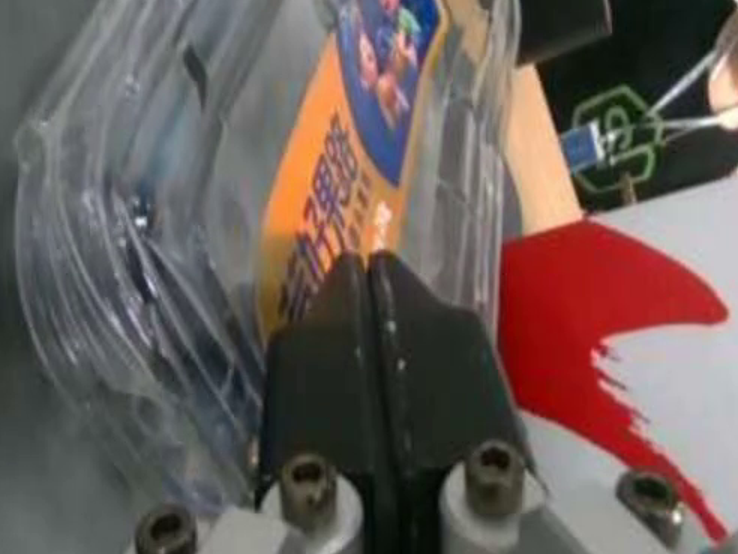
Compute the depth of the spot at x=317, y=141 in camera coordinates. Report lengths in centimeters. Digits only.
16.8
Depth estimate for the spot at x=351, y=183, please. Report lengths in centimeters. Digits only.
17.3
Determine whether the spot at x=506, y=539 or the spot at x=207, y=224 is closer to the camera.
spot at x=506, y=539
Out of the spot at x=6, y=221 and the spot at x=291, y=307, which one is the farther away?
spot at x=291, y=307
